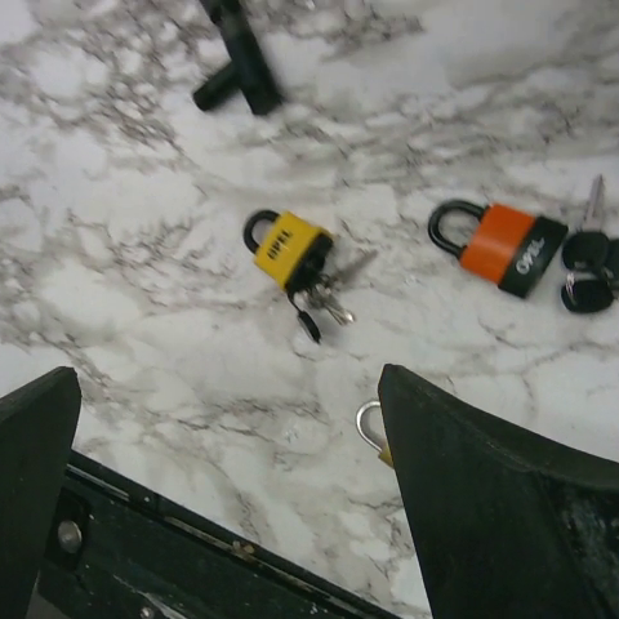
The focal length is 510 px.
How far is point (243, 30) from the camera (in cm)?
37.2
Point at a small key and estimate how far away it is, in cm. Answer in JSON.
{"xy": [586, 295], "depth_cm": 27.2}
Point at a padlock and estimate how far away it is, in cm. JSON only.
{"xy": [511, 248], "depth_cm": 27.9}
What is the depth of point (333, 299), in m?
0.35
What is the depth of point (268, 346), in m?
0.38
